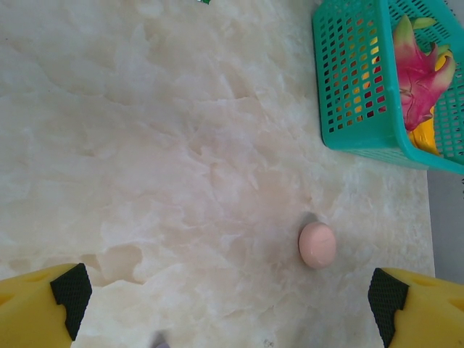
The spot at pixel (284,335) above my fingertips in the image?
No.
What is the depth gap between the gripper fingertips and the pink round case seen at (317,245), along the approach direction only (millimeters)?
Around 165 mm to go.
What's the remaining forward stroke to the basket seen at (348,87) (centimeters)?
Roughly 26.5 cm.
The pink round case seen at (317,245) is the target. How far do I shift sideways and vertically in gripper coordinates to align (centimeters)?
You'd move 9.2 cm to the right and 12.2 cm down.
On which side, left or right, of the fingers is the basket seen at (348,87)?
Should be right.
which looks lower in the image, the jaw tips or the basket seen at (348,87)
In the image, the jaw tips appear lower than the basket seen at (348,87).
